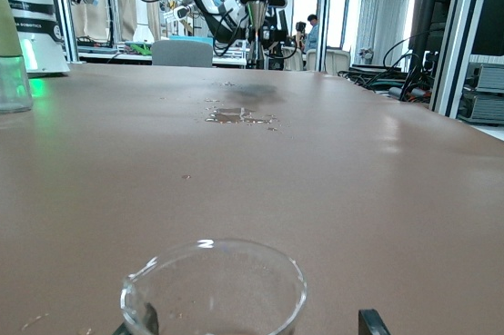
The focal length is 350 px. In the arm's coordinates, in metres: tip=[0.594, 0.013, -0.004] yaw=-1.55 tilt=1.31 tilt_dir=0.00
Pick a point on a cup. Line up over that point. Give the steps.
Cup: pixel (211, 308)
Going straight down, the gripper lands at: (255, 333)
Offset right in the picture ≈ -0.023 m
Offset up in the picture ≈ 0.009 m
Picture right, in the arm's axes = (cos(yaw), sin(yaw)) = (cos(-1.55), sin(-1.55)) = (0.021, -1.000)
Picture up, in the arm's axes = (-sin(yaw), cos(yaw)) = (1.000, 0.021)
Move = offset right × picture right + offset up × picture up = -0.023 × (0.021, -1.000) + 0.009 × (1.000, 0.021) = (0.009, 0.023) m
Goal = tip + move = (0.594, 0.013) + (0.009, 0.023) = (0.603, 0.036) m
Distance to move = √(0.009² + 0.023²) = 0.025 m
Lined up already (within 0.02 m)? 0.025 ≥ 0.02, so no
